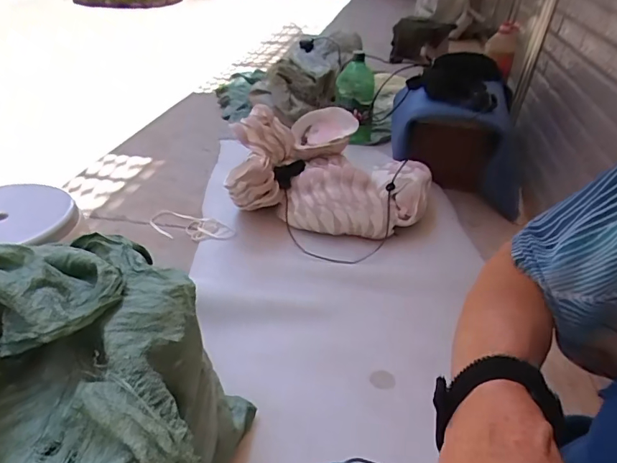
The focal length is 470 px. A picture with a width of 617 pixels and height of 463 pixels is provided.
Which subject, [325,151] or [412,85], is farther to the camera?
[412,85]

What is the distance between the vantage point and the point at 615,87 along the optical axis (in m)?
1.140

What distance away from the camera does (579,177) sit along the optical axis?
5.073 feet

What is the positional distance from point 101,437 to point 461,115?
4.509 ft

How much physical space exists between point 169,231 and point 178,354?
0.873 meters

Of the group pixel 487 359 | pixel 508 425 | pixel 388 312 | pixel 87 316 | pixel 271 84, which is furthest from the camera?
pixel 271 84

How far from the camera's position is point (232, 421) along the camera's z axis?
793mm

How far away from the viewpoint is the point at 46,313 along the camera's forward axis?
0.541m

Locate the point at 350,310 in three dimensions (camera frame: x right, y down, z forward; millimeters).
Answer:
(97, 183, 1089)

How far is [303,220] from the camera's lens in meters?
1.387

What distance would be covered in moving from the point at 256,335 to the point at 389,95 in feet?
5.837

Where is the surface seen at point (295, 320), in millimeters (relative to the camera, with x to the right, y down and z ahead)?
(-29, 200, 1056)

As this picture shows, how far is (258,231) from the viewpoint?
142.8 cm

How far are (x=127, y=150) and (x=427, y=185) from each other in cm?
118.9

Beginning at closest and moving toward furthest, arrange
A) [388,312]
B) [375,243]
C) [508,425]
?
[508,425], [388,312], [375,243]

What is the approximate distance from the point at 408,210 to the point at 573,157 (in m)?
0.632

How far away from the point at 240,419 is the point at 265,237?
0.683 metres

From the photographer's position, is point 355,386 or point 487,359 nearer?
point 487,359

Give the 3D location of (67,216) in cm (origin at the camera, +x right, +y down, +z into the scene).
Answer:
(-47.5, -3.1, 92.2)

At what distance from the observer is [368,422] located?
892 mm

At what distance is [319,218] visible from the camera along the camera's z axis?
135.5cm

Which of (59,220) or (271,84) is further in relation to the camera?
(271,84)

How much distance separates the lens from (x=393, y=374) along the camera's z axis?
95.7cm
